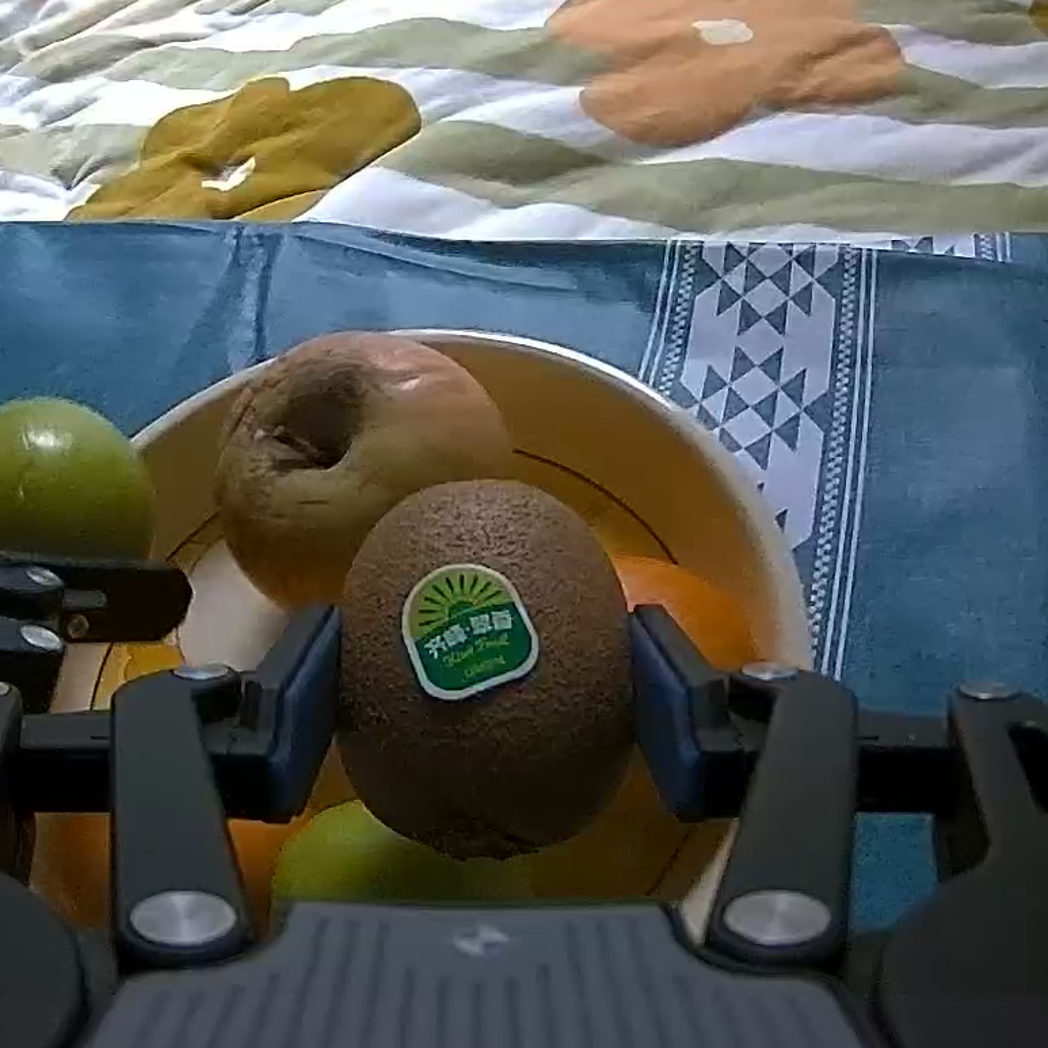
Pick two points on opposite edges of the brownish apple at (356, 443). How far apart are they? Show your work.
Real span ≈ 6.8 cm
Opposite edges: (225, 538), (461, 367)
Span in pixels = √((461 - 225)² + (538 - 367)²) = 291 px
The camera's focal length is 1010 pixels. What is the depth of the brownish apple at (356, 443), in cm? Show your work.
Depth = focal length × real span / span in pixels = 1010 × 6.8 / 291 = 23.6 cm
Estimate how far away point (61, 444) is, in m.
0.20
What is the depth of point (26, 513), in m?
0.20
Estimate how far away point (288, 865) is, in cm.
16.0
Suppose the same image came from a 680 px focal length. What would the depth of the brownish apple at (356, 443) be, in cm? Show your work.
Depth = focal length × real span / span in pixels = 680 × 6.8 / 291 = 15.9 cm
